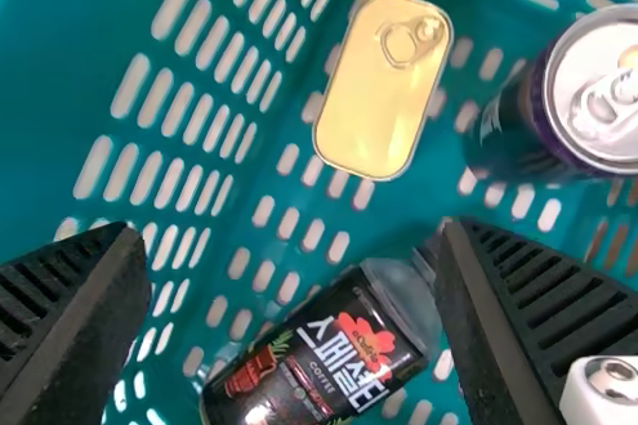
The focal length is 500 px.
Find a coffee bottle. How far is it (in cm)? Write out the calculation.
Pixel: (316, 371)
Edge pixels: (292, 316), (365, 411)
Span in pixels = √((365 − 292)² + (411 − 316)²) = 120 px
Actual span ≈ 6.0 cm
Depth = focal length × actual span / span in pixels = 500 × 6.0 / 120 = 25.0 cm
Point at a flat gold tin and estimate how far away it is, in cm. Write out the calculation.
Pixel: (383, 86)
Edge pixels: (334, 69), (430, 101)
Span in pixels = √((430 − 334)² + (101 − 69)²) = 101 px
Actual span ≈ 5.4 cm
Depth = focal length × actual span / span in pixels = 500 × 5.4 / 101 = 26.7 cm
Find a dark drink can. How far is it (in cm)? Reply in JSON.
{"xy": [630, 89], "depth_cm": 16.3}
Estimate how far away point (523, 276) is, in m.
0.10
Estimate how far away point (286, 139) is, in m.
0.33
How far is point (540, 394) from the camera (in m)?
0.07
